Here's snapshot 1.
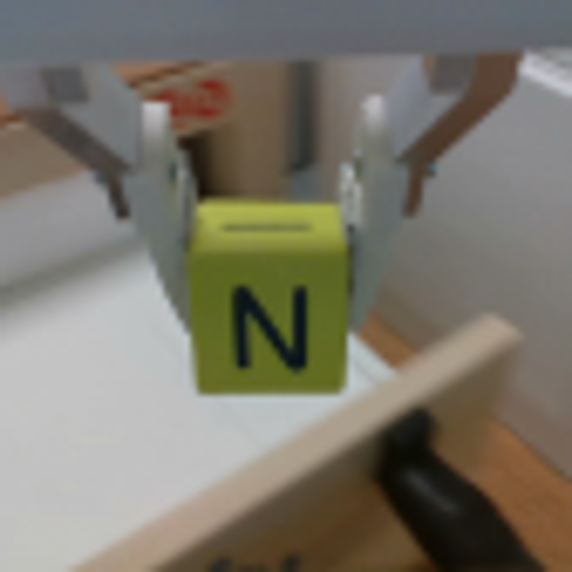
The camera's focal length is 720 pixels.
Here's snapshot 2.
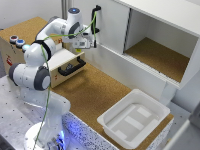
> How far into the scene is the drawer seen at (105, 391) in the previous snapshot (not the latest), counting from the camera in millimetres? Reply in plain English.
Estimated at 355 millimetres.
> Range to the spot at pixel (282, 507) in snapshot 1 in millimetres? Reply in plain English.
The depth is 279 millimetres.
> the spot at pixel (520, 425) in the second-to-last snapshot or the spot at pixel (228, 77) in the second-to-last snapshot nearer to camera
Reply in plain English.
The spot at pixel (228, 77) in the second-to-last snapshot sits closer.
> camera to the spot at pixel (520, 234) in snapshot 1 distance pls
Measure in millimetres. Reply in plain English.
The depth is 470 millimetres.
